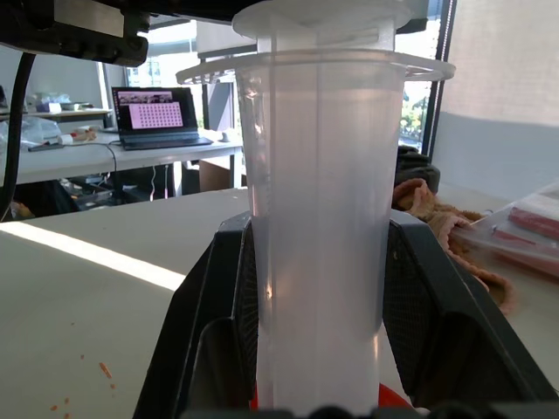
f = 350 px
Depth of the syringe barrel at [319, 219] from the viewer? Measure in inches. 3.0
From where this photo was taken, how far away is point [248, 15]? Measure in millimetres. 79
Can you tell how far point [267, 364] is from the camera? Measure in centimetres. 9.1
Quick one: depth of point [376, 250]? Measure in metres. 0.079
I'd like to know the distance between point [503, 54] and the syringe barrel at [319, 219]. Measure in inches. 37.1
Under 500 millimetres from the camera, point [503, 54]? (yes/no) No.
